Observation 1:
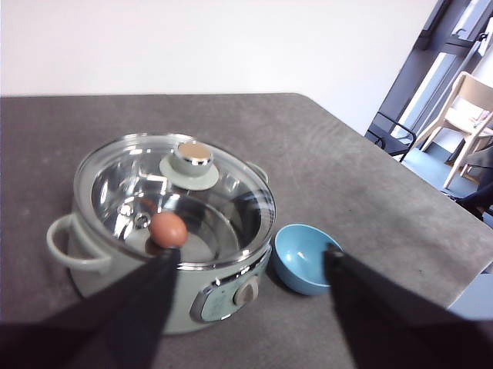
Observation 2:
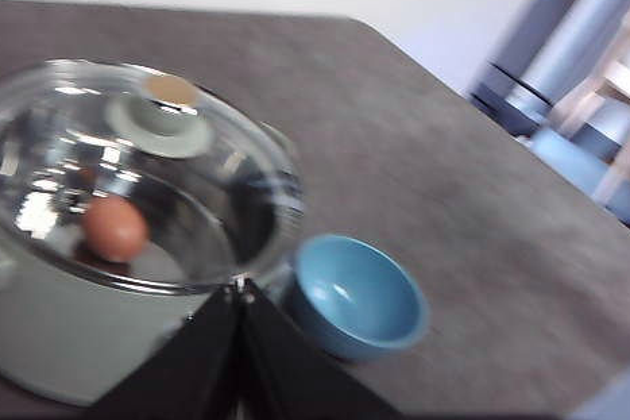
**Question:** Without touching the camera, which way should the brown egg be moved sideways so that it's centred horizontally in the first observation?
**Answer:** right

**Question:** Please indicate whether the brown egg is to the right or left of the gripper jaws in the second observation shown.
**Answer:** left

